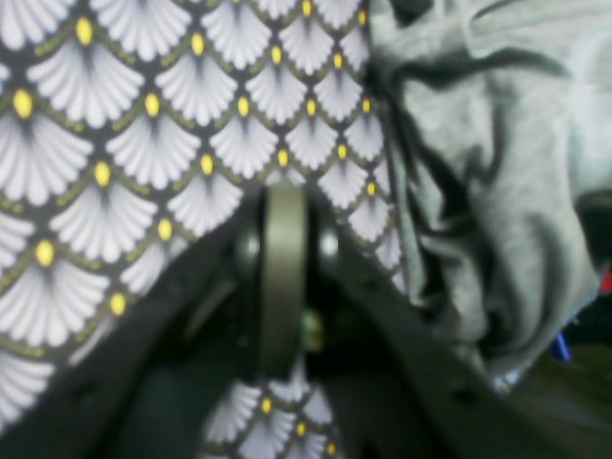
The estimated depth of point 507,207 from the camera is 9.4 in.
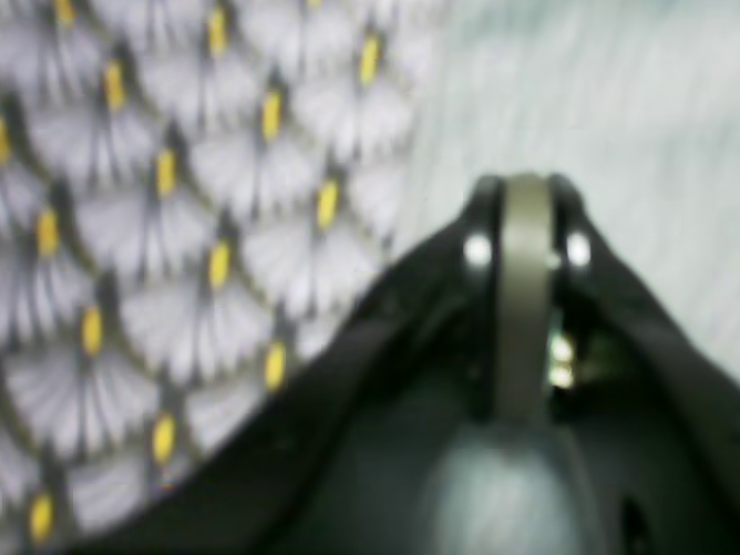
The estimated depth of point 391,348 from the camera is 3.2 in.
